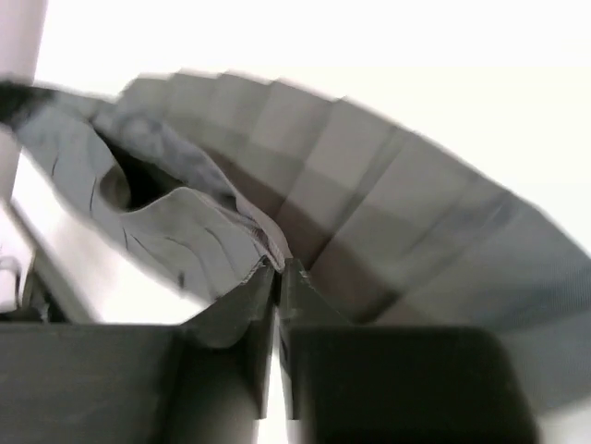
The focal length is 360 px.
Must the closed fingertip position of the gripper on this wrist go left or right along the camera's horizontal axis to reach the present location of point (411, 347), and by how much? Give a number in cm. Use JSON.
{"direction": "right", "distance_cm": 1.7}

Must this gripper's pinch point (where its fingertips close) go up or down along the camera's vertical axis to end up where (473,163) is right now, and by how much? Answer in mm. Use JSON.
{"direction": "up", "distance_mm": 58}

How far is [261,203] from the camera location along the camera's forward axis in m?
0.294

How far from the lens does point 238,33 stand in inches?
13.67

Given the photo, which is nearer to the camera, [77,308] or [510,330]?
[510,330]

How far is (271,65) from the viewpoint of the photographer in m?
0.325

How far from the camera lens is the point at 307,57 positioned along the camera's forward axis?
0.993 ft

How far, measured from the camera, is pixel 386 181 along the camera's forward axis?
0.252 meters

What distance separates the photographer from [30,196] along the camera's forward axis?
63.2cm

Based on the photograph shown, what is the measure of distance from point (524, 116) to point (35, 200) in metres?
0.715

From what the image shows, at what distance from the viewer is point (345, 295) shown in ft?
0.821

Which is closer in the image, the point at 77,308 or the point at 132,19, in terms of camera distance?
the point at 132,19

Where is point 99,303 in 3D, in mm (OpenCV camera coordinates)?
(-275, 106, 502)

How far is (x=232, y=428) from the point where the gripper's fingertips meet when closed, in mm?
92

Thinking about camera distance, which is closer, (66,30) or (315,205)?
(315,205)

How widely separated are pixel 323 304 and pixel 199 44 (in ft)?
1.221

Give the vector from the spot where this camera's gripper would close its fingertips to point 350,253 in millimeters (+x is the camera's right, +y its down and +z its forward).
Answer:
(45, 2, 104)

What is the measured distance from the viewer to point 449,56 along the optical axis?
239 millimetres

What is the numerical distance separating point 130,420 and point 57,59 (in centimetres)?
70.5

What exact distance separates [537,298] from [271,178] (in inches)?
7.86

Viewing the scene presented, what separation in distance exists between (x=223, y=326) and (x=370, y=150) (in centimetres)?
21.0

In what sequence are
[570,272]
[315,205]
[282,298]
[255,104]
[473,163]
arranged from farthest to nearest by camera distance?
[255,104]
[315,205]
[473,163]
[570,272]
[282,298]

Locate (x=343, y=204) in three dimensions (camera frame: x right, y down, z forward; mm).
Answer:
(34, -16, 263)

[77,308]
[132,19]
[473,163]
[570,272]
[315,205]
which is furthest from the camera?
[77,308]

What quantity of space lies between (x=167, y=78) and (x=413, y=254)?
333 millimetres

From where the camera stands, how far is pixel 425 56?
248mm

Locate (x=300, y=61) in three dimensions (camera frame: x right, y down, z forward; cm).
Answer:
(0.4, -14.1, 30.7)
